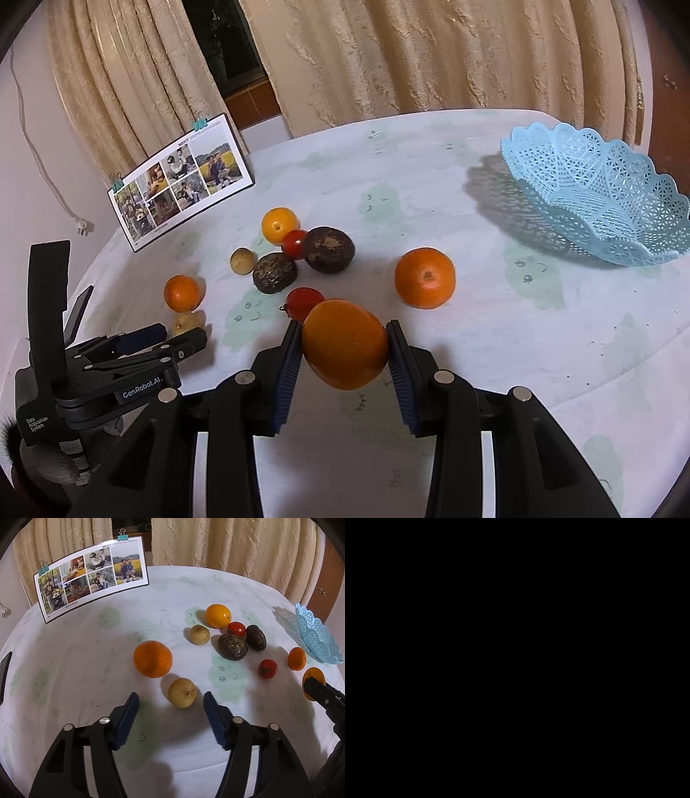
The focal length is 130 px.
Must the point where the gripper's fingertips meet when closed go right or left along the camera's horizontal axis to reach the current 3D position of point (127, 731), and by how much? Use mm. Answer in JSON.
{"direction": "left", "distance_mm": 30}

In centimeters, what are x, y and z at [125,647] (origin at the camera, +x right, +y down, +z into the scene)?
(-6.1, -1.7, 16.9)

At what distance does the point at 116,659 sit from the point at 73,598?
0.770ft

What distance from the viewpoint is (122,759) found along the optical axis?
0.090 m

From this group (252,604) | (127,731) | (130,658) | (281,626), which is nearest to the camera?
(127,731)

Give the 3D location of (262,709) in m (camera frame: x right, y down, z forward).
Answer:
(0.106, 0.057, 0.120)

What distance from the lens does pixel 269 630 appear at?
0.209m

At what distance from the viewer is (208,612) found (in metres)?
0.183

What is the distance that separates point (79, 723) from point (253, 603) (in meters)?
0.422

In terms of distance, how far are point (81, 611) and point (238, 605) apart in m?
0.357

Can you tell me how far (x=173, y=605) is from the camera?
0.235 m

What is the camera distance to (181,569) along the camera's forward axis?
0.348m

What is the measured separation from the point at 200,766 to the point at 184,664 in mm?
113

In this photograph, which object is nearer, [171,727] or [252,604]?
[171,727]

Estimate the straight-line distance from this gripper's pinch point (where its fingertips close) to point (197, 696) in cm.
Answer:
2.7

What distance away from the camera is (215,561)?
1.653 feet

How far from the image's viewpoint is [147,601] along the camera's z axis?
0.244 metres

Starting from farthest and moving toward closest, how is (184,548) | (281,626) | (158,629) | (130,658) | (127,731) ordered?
(184,548), (281,626), (158,629), (130,658), (127,731)

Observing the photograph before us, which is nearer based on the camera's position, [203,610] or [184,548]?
[203,610]

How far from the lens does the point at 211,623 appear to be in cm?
18.9

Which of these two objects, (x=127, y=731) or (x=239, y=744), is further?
(x=127, y=731)

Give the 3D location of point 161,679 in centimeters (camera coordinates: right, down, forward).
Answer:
(-1.1, 2.0, 14.3)

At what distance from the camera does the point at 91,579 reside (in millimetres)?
228

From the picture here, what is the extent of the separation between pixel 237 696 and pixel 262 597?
14.65 inches

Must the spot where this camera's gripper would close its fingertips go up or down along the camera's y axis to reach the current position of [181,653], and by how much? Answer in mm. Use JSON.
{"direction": "up", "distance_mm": 44}

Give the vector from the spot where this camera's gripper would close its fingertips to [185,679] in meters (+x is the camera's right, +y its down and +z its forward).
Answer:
(0.013, -0.017, -0.011)
